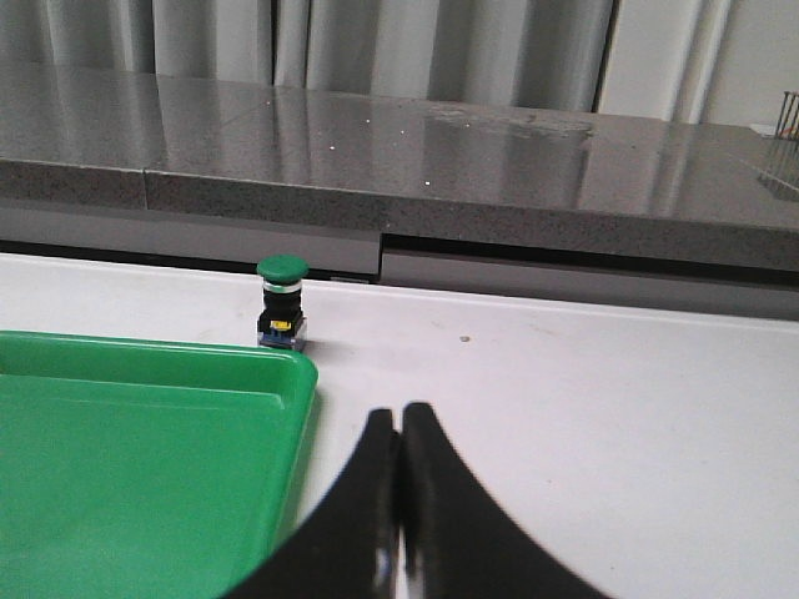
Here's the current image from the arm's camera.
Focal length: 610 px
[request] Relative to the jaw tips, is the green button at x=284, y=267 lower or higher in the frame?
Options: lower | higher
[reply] higher
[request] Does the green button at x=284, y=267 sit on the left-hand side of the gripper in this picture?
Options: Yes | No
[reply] Yes
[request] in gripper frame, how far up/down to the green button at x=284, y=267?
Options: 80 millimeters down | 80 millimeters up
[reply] 80 millimeters down
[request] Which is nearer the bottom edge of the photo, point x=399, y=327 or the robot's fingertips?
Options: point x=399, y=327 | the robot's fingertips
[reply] the robot's fingertips
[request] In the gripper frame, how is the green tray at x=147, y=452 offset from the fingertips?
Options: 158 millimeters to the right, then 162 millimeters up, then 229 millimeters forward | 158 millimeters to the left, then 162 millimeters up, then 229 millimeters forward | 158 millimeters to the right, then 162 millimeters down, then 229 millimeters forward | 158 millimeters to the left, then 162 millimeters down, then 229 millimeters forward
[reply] 158 millimeters to the left, then 162 millimeters down, then 229 millimeters forward
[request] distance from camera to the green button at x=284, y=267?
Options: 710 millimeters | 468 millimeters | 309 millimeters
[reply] 468 millimeters
